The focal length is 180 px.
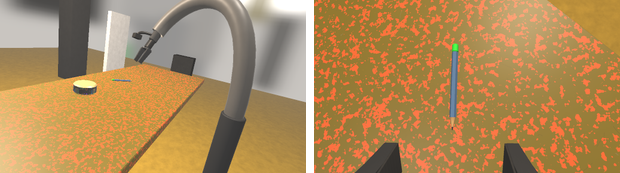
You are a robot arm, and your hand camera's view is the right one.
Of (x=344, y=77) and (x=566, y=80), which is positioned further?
(x=344, y=77)

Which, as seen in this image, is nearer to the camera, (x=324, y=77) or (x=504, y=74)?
(x=504, y=74)

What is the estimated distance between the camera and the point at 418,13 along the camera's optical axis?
0.251 metres

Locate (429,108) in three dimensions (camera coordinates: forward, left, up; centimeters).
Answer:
(21.9, 4.6, -2.7)

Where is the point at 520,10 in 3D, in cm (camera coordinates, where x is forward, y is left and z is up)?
(23.9, -7.2, 10.3)

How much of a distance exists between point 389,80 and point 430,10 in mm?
115

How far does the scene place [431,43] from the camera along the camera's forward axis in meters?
0.239

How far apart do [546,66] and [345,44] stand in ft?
0.902

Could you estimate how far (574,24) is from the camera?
0.228 metres

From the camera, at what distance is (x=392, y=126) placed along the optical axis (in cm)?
21.8

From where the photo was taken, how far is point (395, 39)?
0.804 ft

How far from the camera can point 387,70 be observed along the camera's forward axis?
235 mm

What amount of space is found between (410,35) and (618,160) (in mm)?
289

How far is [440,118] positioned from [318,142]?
0.517 ft

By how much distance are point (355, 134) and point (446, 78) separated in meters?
0.133

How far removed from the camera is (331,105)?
23.1 centimetres

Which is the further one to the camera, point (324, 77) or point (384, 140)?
point (324, 77)

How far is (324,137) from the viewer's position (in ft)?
0.727

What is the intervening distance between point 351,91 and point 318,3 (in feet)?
0.515

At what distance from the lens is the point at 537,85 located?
0.214m

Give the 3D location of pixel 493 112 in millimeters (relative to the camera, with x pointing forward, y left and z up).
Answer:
(211, -32, -32)
